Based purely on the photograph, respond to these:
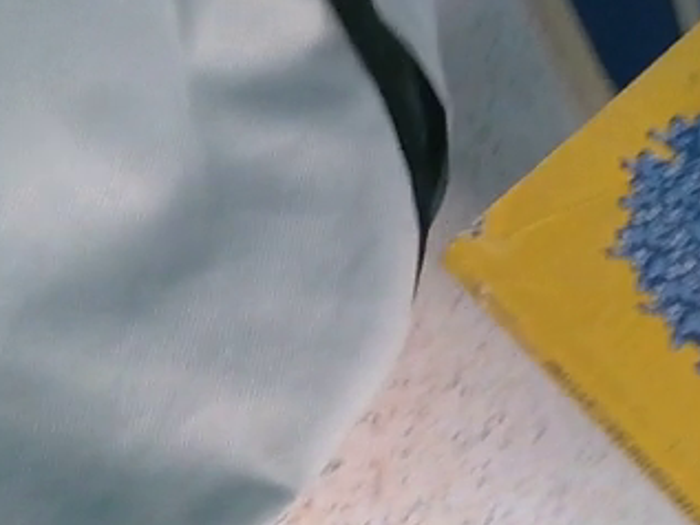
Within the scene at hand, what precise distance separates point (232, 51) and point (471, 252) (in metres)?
0.079

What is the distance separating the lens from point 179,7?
0.213 m

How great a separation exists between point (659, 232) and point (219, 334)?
11.6cm

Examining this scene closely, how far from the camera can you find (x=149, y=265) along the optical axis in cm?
20.8

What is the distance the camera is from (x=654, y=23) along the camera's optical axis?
0.366 meters

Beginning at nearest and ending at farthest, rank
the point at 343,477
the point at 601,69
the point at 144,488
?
the point at 144,488, the point at 343,477, the point at 601,69

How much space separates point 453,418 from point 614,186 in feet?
0.409

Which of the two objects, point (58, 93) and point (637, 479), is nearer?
point (58, 93)

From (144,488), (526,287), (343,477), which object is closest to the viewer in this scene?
(144,488)

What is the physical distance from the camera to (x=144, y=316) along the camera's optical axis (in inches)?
8.10

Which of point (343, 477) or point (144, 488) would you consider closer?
point (144, 488)

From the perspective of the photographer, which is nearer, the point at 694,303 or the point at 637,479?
the point at 694,303

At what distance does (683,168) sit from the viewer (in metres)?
0.229

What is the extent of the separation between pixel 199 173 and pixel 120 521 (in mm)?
84

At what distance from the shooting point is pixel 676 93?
9.19 inches

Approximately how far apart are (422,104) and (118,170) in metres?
0.096

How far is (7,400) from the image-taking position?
0.614 ft

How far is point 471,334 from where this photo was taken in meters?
0.325

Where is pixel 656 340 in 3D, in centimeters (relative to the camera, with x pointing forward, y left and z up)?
(21.9, -7.8, -2.0)

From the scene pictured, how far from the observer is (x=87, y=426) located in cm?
19.3

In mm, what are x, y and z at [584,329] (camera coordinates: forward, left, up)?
(219, -59, -17)

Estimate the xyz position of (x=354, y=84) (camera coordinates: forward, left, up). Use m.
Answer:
(0.237, -0.001, 0.048)

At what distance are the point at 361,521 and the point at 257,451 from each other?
0.318 feet
